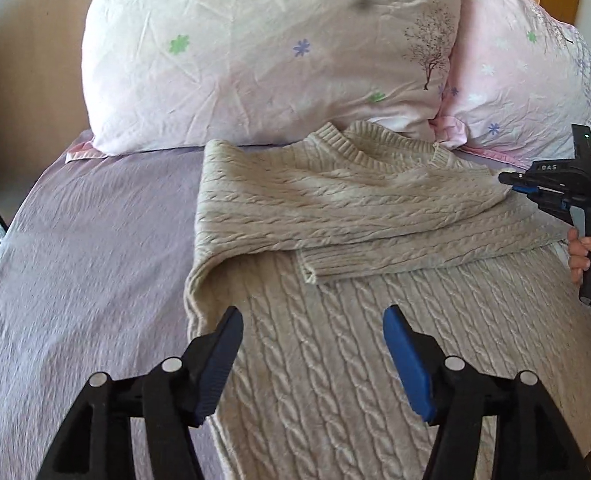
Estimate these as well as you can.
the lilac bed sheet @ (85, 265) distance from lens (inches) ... 8
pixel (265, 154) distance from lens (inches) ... 12
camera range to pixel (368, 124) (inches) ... 12
